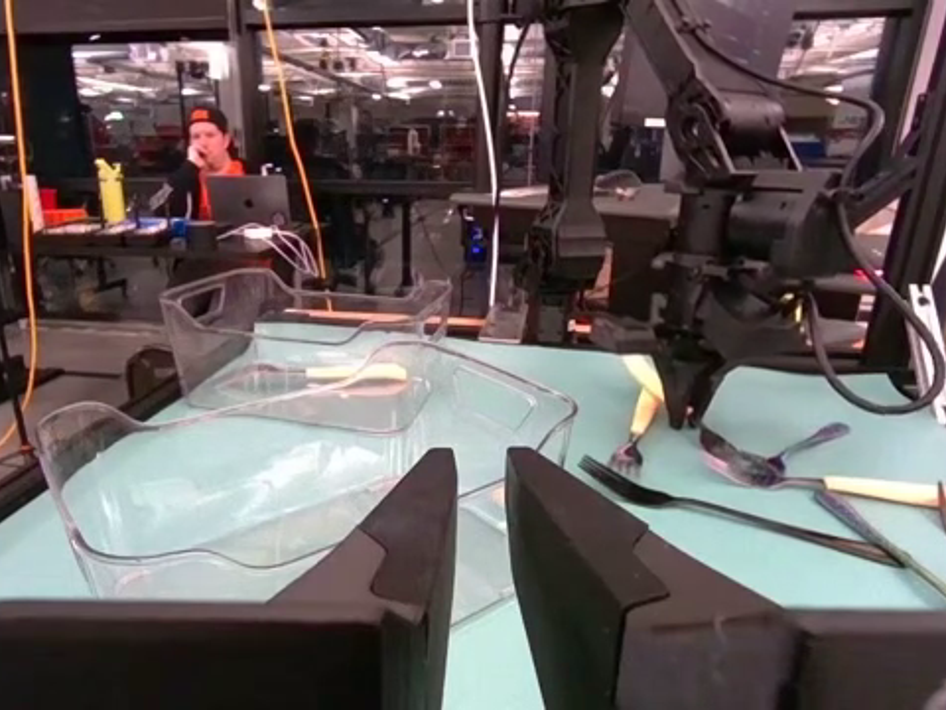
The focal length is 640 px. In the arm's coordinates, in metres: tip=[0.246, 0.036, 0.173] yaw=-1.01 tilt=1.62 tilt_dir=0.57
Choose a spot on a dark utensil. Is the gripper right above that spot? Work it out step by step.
Dark utensil: at (870, 551)
Going straight down, the gripper lands: below the image
Offset right in the image ≈ 0.277 m
Offset up in the image ≈ 0.247 m
Image right, in the arm's axes = (cos(yaw), sin(yaw)) = (cos(-1.01), sin(-1.01)) = (0.532, -0.847)
Image up, in the arm's axes = (-sin(yaw), cos(yaw)) = (0.847, 0.532)
Move = offset right × image right + offset up × image up = 0.277 × (0.532, -0.847) + 0.247 × (0.847, 0.532) = (0.357, -0.103) m
Goal = tip + move = (0.246, 0.036) + (0.357, -0.103) = (0.603, -0.067) m
Length of the move = √(0.357² + (-0.103)²) = 0.372 m
Lined up (within 0.02 m)? 0.372 ≥ 0.02, so no
